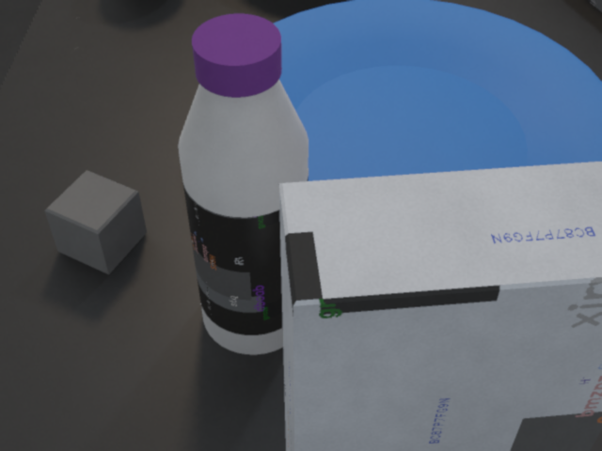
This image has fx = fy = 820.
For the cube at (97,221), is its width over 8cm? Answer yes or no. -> No
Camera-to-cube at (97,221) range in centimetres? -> About 38.3cm
